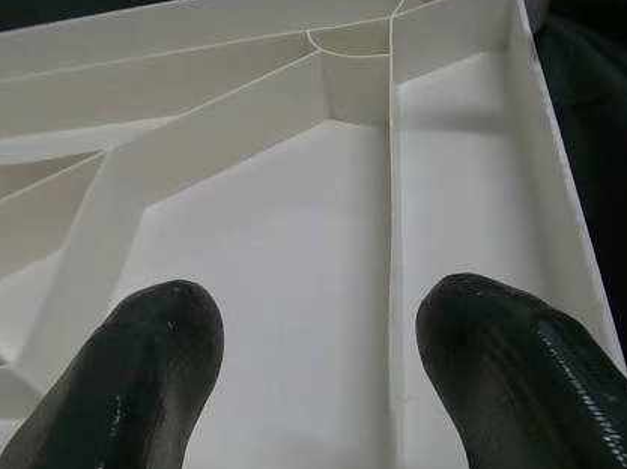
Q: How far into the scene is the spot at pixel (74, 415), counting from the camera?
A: 6.1cm or so.
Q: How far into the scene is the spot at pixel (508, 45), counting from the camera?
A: 27.5cm or so.
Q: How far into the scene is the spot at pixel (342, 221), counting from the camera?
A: 21.2cm or so.
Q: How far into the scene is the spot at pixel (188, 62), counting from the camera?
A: 28.7cm or so.
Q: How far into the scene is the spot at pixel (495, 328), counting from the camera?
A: 7.9cm or so.
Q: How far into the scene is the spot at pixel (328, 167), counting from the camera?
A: 23.7cm or so.
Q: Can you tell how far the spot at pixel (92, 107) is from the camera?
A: Approximately 30.5cm.
